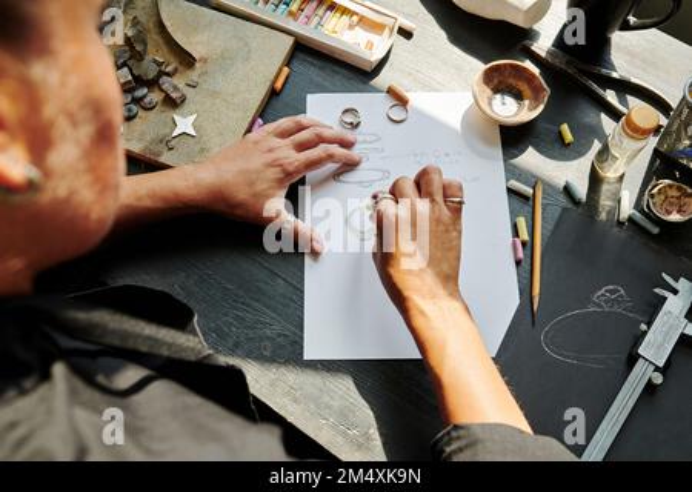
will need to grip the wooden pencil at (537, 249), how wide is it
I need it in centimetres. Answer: 0.8 cm.
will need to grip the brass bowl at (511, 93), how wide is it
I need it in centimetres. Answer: 8.2 cm.
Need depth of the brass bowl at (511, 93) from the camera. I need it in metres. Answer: 1.082 m.
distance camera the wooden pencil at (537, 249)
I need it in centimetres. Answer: 101.7 cm.
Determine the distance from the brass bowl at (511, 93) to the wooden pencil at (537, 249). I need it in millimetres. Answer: 186 mm.
